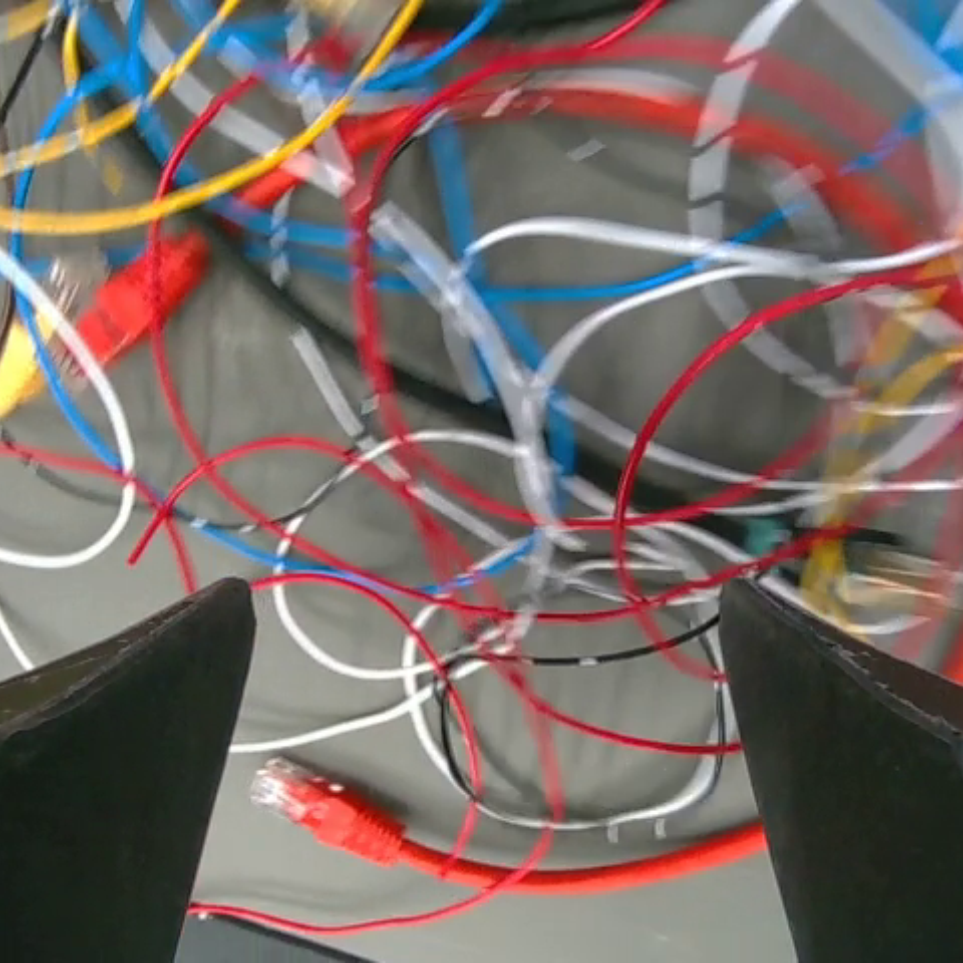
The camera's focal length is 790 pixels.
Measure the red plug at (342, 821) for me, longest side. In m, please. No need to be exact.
It's about 0.05 metres long.
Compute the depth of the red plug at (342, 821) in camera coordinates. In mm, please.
Its depth is about 209 millimetres.
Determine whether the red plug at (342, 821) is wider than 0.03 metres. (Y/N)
N
